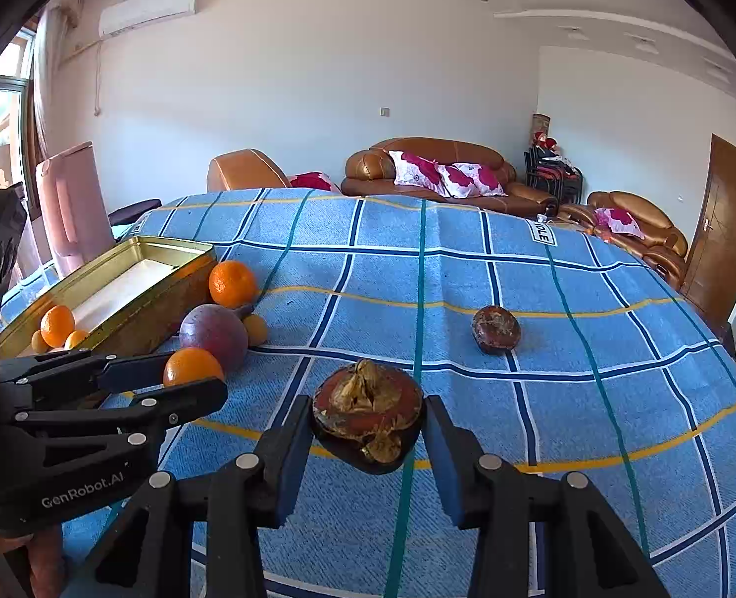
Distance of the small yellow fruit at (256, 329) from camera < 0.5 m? yes
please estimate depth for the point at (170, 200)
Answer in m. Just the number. 2.021
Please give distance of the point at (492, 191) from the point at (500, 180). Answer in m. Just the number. 0.502
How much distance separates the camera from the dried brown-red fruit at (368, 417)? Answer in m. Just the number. 0.097
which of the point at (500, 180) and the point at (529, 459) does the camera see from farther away point at (500, 180)
